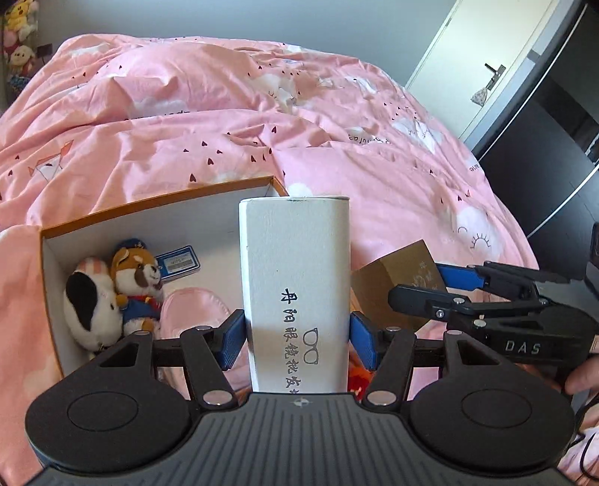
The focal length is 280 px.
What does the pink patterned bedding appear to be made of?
Soft woven fabric
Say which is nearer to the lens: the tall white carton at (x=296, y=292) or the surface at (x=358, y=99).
The tall white carton at (x=296, y=292).
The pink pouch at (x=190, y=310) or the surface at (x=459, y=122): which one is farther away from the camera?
The surface at (x=459, y=122).
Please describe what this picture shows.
A black gripper with blue-tipped jaws holds a tall white box with dark Chinese lettering and a glasses symbol, in front of an open box containing plush toys on a bed with pink bedding.
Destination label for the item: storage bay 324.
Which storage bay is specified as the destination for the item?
The specified destination is storage bay 324.
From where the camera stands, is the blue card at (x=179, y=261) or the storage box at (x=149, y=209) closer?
The storage box.
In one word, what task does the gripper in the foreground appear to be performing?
Grasping
